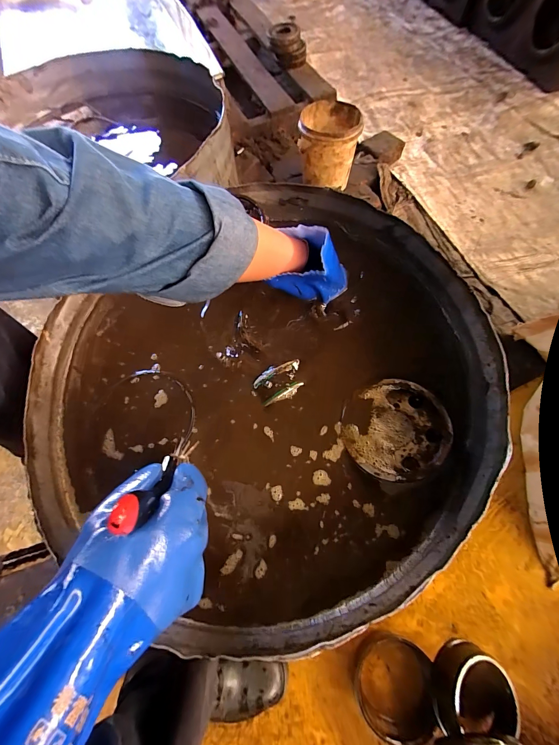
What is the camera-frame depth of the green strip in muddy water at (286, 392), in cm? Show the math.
Edges: (266, 406), (302, 381)
Real size across the view ≈ 5.6 cm
Size in pixels = √((302 - 266)² + (406 - 381)²) = 44 px
Focal length ≈ 300 px
Distance = focal length · real size / size in pixels = 300 · 5.6 / 44 = 38.2 cm
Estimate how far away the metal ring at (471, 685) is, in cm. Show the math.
Edges: (461, 639), (461, 744)
Real size across the view ≈ 16.5 cm
Size in pixels = 744 - 639 = 105 px
Distance = focal length · real size / size in pixels = 300 · 16.5 / 105 = 47.1 cm
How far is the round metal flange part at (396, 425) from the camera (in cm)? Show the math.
Edges: (339, 431), (453, 431)
Real size across the view ≈ 13.5 cm
Size in pixels = 453 - 339 = 114 px
Distance = focal length · real size / size in pixels = 300 · 13.5 / 114 = 35.5 cm
